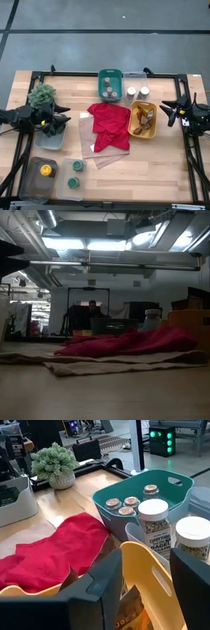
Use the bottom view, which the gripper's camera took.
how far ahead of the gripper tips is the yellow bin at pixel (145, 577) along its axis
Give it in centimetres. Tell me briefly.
Looks like 13.8 cm.
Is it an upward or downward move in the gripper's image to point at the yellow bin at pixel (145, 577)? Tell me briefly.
Go down.
